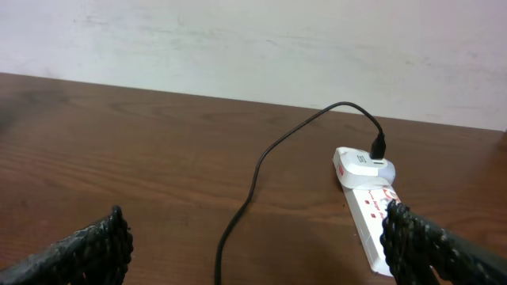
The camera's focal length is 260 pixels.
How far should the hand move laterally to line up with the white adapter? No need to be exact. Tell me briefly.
15 cm to the right, more or less.

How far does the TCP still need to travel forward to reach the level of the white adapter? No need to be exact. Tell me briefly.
Looks like 21 cm.

